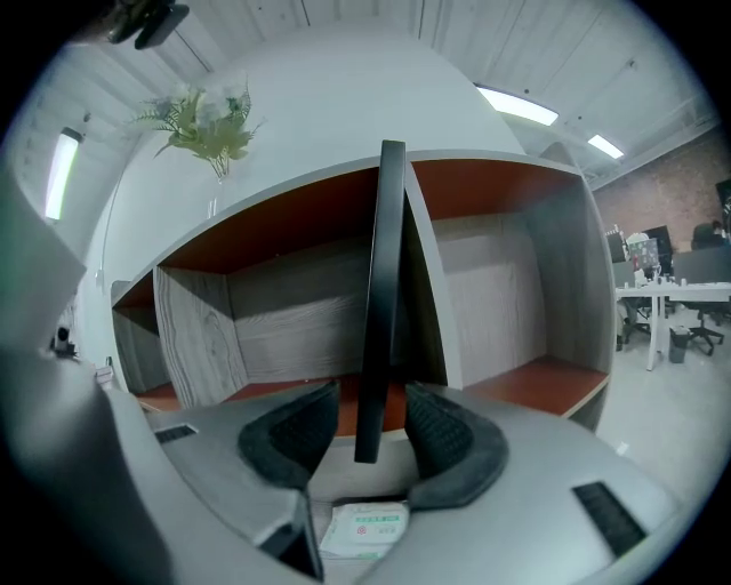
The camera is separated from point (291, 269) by 10.3 in.
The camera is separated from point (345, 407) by 6.6 in.
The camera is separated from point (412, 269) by 6.2 in.
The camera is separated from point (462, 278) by 9.6 in.
